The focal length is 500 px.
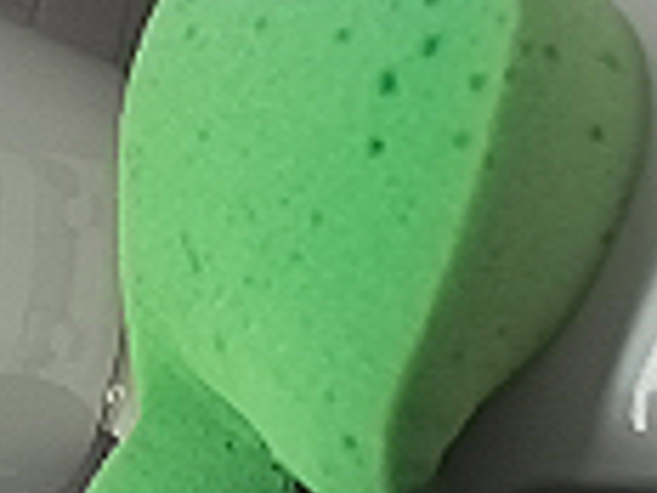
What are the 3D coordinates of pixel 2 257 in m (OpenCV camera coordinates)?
(-0.189, 0.006, 0.265)

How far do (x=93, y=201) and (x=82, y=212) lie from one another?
0.033ft

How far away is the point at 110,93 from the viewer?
319 mm

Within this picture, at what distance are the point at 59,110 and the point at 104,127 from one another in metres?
0.029

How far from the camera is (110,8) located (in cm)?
42.4

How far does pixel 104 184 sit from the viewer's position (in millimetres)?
300

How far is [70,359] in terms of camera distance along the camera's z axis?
0.985 ft

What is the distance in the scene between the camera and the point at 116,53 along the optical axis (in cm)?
43.6

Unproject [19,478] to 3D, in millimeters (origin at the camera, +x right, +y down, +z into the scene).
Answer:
(-208, 158, 307)

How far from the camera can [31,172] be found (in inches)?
10.75

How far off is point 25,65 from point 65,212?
0.093 m

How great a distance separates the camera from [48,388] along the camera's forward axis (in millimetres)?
296

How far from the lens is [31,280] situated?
0.278 metres

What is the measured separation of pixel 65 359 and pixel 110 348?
0.029m

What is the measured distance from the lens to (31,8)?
389mm

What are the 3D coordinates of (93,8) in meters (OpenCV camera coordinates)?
(-0.208, -0.211, 0.416)
